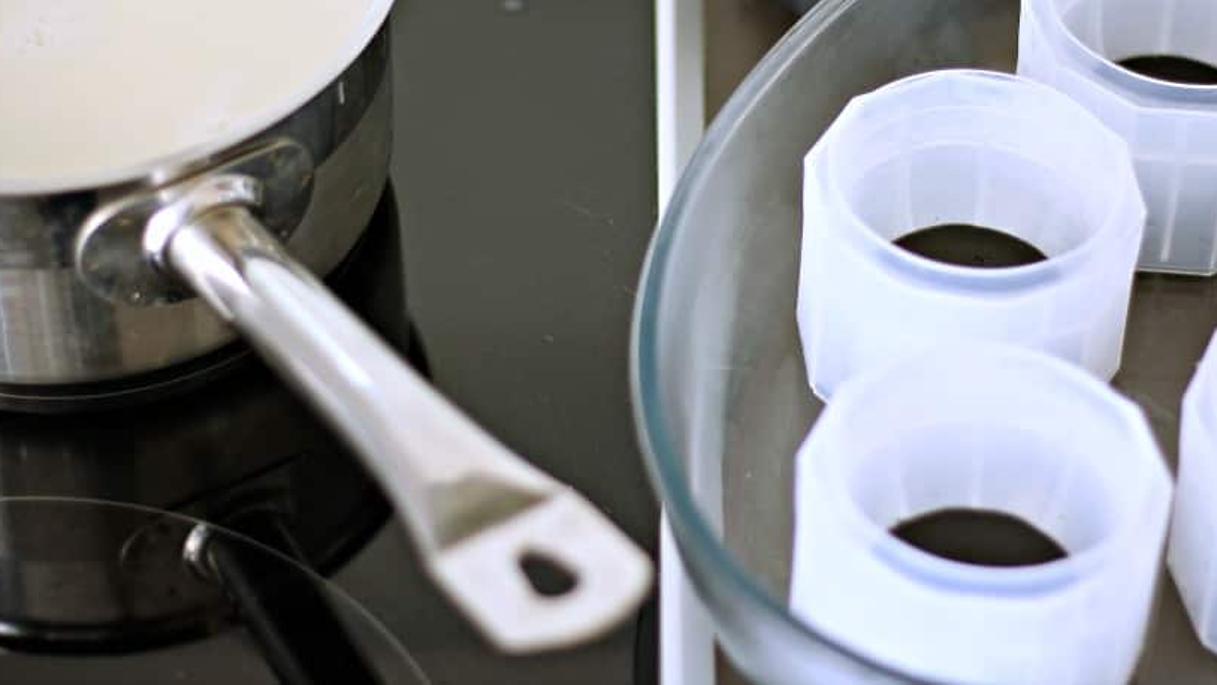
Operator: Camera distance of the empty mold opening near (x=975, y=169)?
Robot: 30.9 inches
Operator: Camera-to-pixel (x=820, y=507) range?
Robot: 26.7 inches
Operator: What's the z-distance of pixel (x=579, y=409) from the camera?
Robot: 31.8 inches
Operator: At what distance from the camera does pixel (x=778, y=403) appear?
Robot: 30.2 inches
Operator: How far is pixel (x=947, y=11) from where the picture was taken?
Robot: 33.2 inches
